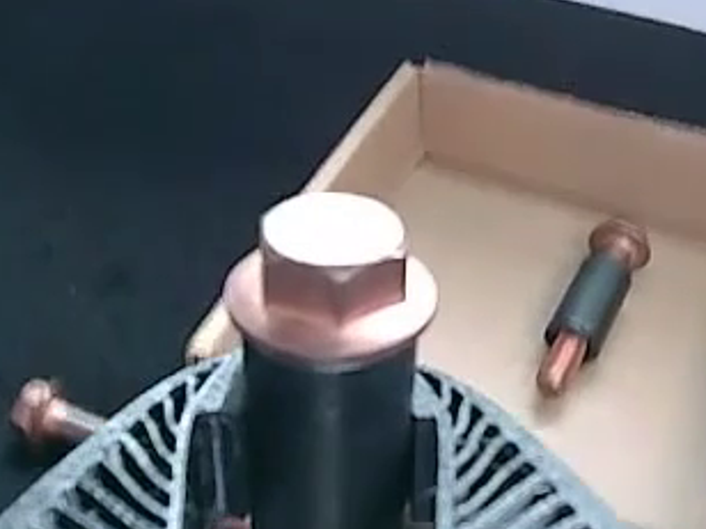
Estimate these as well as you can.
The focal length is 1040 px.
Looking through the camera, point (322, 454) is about 11.4 cm away.
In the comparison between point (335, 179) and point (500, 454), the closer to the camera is point (500, 454).
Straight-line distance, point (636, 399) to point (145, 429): 22.6 cm.
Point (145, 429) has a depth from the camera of 11.2 cm.
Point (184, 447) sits 11.0 cm from the camera.
